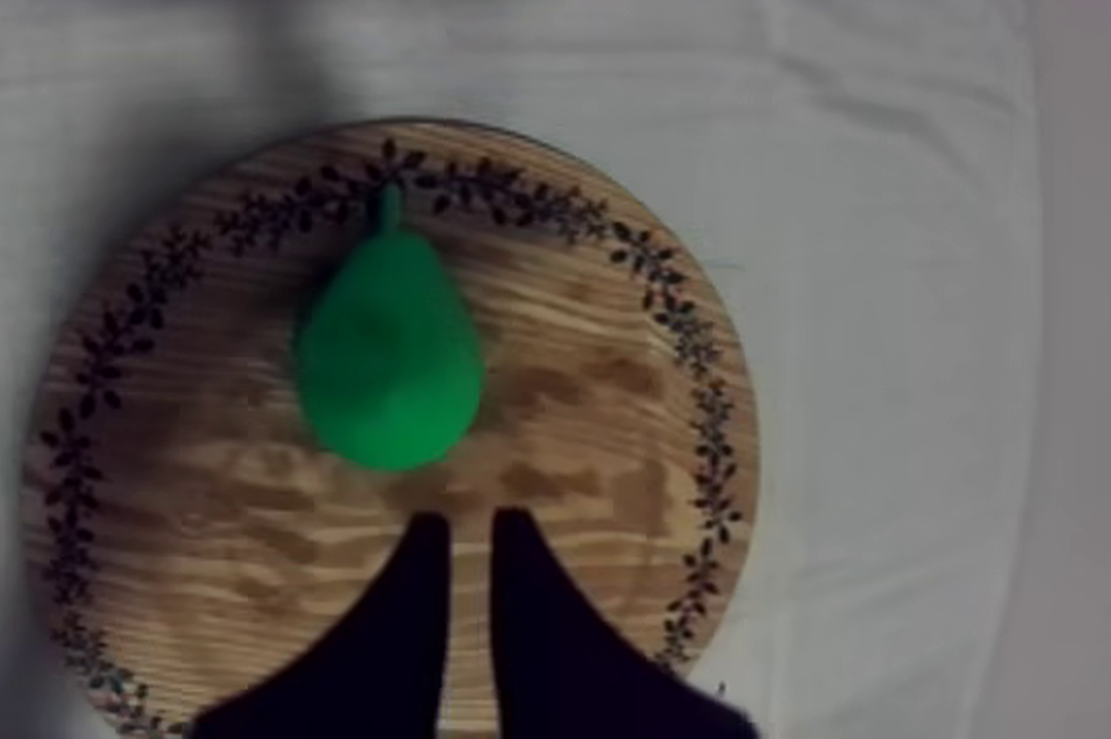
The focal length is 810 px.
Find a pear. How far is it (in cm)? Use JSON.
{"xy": [387, 356], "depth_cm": 23.6}
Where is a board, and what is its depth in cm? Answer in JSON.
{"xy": [601, 428], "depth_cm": 32.5}
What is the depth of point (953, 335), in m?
0.382
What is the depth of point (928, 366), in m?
0.380
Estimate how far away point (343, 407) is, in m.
0.239
